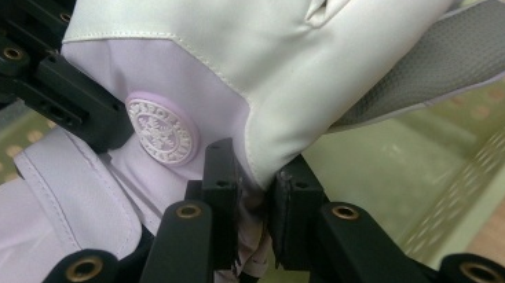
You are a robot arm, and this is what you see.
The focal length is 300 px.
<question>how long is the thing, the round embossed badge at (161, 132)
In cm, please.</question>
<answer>It measures roughly 2.7 cm.</answer>
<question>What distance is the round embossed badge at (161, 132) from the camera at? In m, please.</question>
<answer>I'd say 0.096 m.</answer>
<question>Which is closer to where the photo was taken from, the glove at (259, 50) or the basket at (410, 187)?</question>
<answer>The nearer one is the glove.</answer>
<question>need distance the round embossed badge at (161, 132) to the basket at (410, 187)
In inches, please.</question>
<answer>Around 7.2 in, point to point.</answer>
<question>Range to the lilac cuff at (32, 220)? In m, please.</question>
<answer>0.104 m, roughly.</answer>
